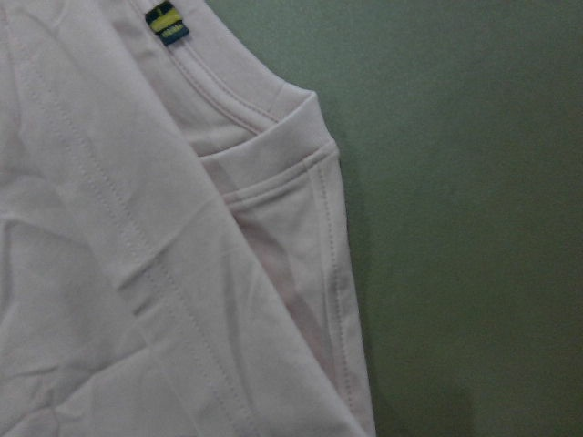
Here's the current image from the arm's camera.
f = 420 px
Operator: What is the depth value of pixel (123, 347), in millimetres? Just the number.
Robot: 158
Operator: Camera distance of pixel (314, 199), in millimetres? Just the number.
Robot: 158
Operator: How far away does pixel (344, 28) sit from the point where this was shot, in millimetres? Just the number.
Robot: 163
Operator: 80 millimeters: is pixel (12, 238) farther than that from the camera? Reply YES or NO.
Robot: YES
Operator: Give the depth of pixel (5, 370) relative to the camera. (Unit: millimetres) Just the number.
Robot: 160
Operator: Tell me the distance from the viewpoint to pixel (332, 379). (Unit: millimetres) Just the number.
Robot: 155
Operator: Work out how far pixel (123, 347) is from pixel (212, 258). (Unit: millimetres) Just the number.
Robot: 48
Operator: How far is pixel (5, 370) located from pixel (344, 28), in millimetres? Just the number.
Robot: 185
